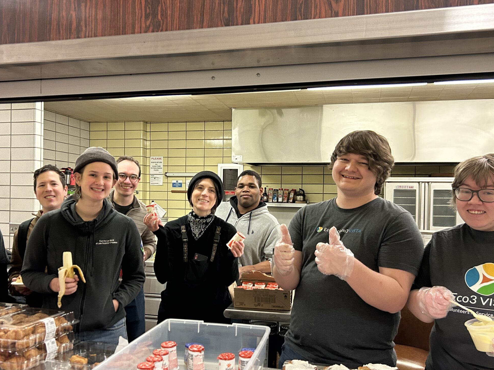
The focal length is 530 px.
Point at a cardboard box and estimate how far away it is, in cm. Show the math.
Pixel: (261, 295)
Endpoints: (234, 290), (291, 300)
Span in the image = sqrt((291 - 234)^2 + (300 - 290)^2) = 58 px
True span ≈ 29.1 cm
Distance from the camera = focal length * true span / span in the image = 530 * 29.1 / 58 = 265.9 cm
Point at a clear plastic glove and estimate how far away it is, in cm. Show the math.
Pixel: (334, 256)
Endpoints: (330, 229), (343, 278)
Span in the image = sqrt((343 - 330)^2 + (278 - 229)^2) = 51 px
True span ≈ 14.9 cm
Distance from the camera = focal length * true span / span in the image = 530 * 14.9 / 51 = 154.8 cm
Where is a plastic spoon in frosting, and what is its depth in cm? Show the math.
Pixel: (472, 313)
Endpoints: (449, 299), (490, 321)
Span in the image = sqrt((490 - 449)^2 + (321 - 299)^2) = 47 px
True span ≈ 12.6 cm
Distance from the camera = focal length * true span / span in the image = 530 * 12.6 / 47 = 142.1 cm
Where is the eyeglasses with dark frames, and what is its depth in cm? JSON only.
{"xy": [479, 192], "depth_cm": 151.7}
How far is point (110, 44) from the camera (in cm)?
144.7
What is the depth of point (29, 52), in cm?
151.9
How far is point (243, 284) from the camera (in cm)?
272.4
